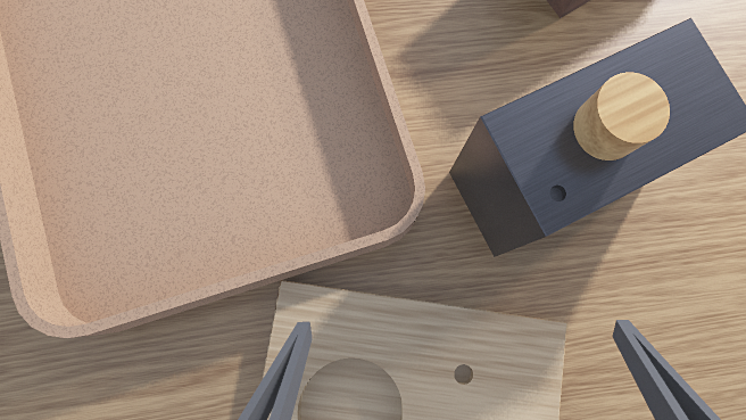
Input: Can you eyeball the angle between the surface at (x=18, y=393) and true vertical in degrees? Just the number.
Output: 90
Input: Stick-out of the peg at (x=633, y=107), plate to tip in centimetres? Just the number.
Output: 2
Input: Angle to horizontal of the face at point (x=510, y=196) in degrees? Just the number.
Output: 90
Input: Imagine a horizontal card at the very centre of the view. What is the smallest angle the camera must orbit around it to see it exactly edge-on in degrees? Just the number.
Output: 79
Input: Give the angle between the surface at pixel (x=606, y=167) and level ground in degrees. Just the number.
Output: 0
